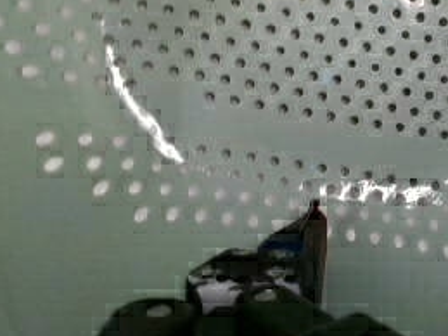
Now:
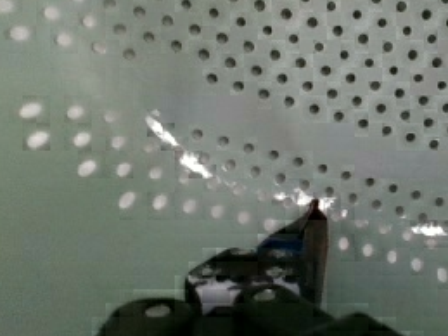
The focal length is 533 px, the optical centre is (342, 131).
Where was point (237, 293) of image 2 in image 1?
on the gripper
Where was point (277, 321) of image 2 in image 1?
on the gripper
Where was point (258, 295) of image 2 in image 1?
on the gripper
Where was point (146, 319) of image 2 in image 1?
on the gripper
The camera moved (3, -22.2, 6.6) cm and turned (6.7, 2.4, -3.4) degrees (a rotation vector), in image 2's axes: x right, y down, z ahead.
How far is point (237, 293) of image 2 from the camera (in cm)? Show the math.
Same point in image 1: it moves with the camera, so can't triangulate
Depth by eye ≈ 10.5 cm
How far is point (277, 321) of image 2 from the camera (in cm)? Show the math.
Same point in image 1: it moves with the camera, so can't triangulate
Depth by eye ≈ 9.5 cm
